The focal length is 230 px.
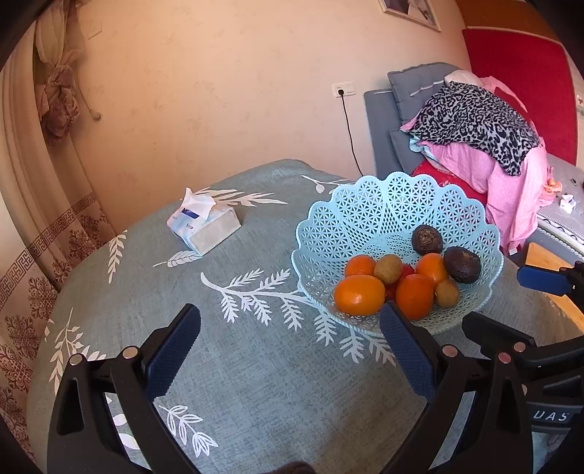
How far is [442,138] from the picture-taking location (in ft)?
3.250

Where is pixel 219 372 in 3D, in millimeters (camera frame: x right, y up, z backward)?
(-69, -128, -185)

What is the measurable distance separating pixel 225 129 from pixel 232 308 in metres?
1.025

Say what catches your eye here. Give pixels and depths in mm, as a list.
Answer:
- tablecloth (255, 383): 170 mm

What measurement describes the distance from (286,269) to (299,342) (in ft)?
0.337

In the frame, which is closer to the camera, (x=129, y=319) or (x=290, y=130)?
(x=129, y=319)

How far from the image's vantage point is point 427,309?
155 millimetres

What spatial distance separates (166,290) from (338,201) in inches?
10.89

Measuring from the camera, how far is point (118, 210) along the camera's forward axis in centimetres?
90.6

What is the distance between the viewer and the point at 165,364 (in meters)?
0.069

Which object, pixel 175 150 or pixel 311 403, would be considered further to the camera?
pixel 175 150

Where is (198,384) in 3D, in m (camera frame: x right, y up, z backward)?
(-0.090, -0.141, -0.176)

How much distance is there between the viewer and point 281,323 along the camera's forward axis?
0.713 ft

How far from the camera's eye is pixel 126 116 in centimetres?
73.8

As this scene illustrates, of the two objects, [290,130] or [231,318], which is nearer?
[231,318]

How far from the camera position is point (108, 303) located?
296 millimetres

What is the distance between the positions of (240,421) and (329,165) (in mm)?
1405

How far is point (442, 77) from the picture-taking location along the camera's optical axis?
1.142m
